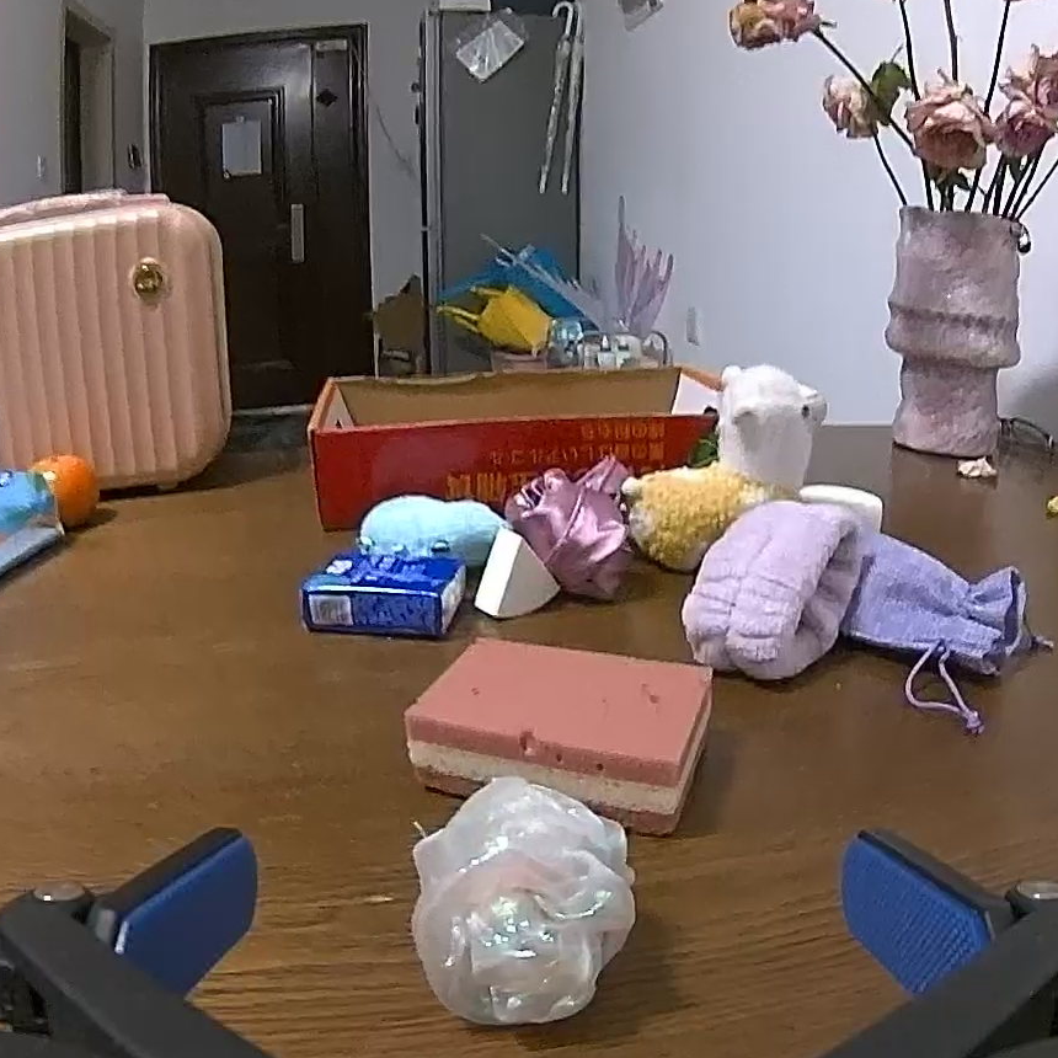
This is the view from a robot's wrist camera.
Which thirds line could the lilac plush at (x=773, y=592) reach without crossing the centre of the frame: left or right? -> right
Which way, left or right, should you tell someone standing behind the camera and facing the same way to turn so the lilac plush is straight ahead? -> right
